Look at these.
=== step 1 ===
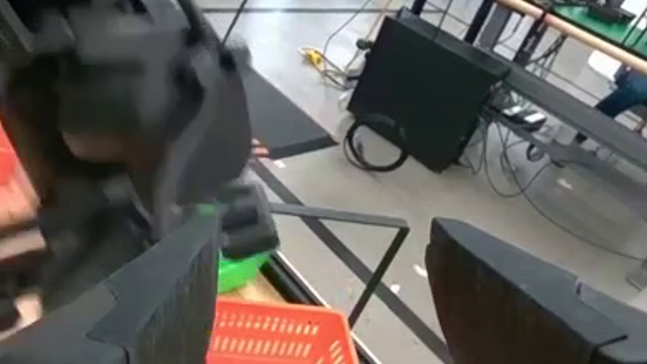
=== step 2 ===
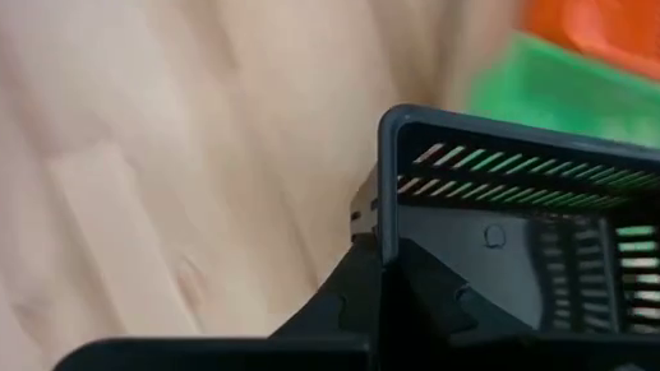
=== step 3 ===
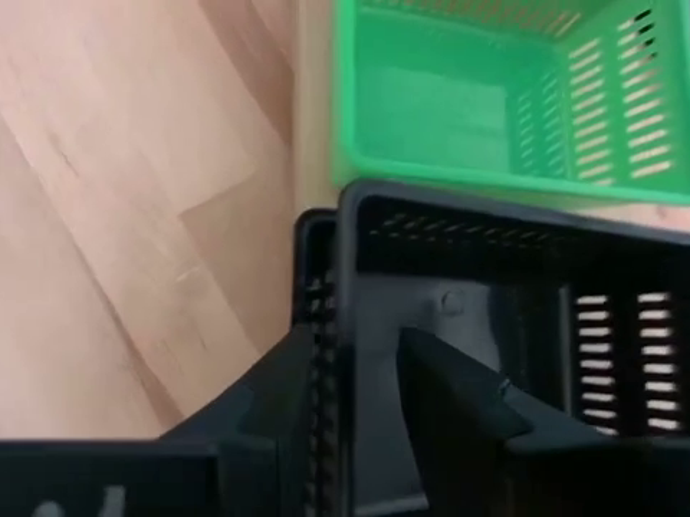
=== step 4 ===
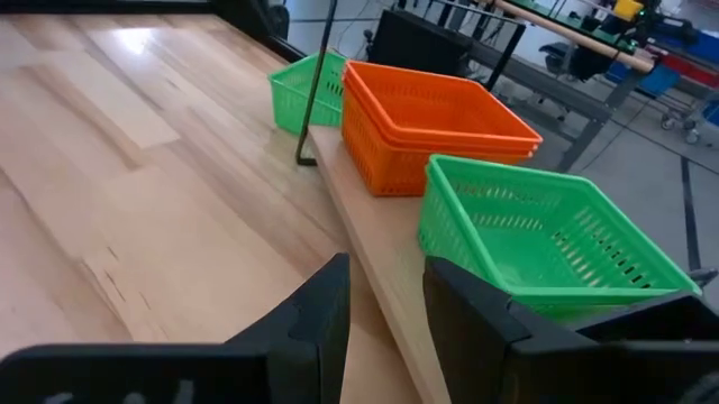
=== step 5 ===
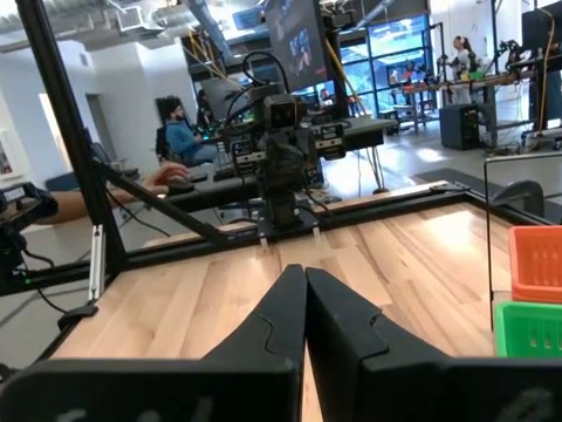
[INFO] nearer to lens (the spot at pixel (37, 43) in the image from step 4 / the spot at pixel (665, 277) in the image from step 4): The spot at pixel (665, 277) in the image from step 4.
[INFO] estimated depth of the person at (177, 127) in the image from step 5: 4.50 metres.
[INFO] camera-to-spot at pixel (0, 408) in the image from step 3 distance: 0.19 metres.
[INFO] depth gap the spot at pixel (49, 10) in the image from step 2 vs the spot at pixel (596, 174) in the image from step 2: 0.13 metres.
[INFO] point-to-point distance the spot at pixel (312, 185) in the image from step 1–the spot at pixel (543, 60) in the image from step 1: 1.74 metres.
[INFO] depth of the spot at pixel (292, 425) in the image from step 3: 0.06 metres.
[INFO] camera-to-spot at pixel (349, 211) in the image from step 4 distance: 0.29 metres.
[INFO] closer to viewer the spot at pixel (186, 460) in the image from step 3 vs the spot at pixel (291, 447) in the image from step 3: The spot at pixel (186, 460) in the image from step 3.
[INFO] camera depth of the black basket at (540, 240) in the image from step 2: 0.17 metres.
